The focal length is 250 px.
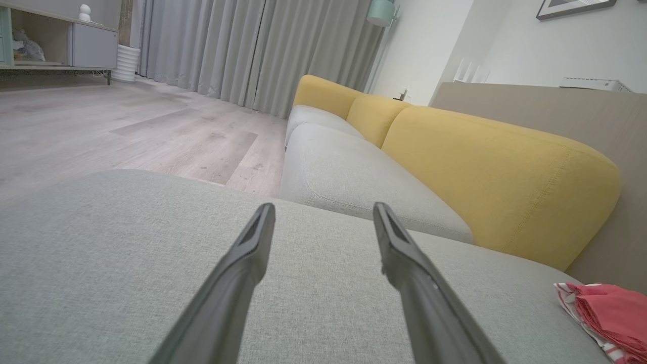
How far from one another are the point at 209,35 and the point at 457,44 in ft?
9.689

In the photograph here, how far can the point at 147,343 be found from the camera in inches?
6.63

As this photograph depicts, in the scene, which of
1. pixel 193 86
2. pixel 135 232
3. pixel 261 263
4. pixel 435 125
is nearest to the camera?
pixel 261 263

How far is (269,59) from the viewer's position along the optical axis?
3309mm

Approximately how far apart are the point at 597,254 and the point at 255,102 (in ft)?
11.972

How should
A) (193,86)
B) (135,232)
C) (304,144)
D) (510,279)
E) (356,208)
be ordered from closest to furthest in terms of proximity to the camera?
(135,232) < (510,279) < (356,208) < (304,144) < (193,86)

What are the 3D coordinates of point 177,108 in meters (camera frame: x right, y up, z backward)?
(-1.345, 0.772, -2.243)

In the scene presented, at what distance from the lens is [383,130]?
1752 millimetres

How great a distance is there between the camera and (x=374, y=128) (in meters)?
1.891

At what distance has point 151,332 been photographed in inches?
6.90

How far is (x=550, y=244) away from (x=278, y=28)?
3.606 m

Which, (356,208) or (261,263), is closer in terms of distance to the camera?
(261,263)

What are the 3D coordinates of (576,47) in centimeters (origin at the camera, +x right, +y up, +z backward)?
(127.3, 72.9, -114.8)

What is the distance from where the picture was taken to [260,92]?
3.463 m

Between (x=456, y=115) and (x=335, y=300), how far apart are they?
1.175 m

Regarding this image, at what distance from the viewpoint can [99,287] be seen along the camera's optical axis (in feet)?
0.635

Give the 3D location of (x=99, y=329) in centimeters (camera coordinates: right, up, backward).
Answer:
(-15.9, -9.7, -16.6)

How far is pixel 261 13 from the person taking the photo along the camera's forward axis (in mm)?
3076

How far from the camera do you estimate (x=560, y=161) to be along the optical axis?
2.063 feet

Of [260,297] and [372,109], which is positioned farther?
[372,109]

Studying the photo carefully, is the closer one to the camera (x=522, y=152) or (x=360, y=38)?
(x=522, y=152)

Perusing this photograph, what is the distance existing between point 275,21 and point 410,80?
2.040 metres

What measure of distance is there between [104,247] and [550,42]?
2.027 metres
